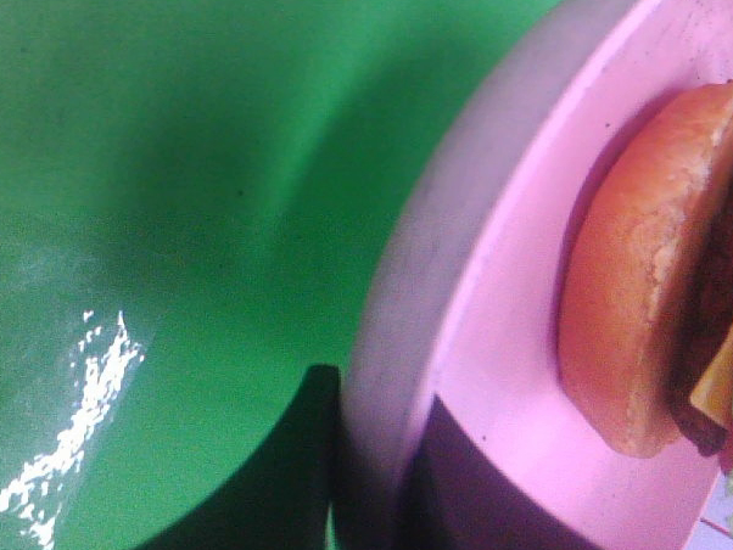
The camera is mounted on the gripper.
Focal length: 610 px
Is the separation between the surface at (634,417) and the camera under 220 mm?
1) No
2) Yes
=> 2)
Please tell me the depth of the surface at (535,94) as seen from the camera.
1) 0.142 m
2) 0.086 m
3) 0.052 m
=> 2)
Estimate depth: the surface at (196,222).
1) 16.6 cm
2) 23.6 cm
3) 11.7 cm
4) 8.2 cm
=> 1)
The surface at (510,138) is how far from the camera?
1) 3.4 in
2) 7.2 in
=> 1)
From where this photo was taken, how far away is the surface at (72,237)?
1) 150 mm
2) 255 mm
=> 1)
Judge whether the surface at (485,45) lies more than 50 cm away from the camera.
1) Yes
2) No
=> 2)
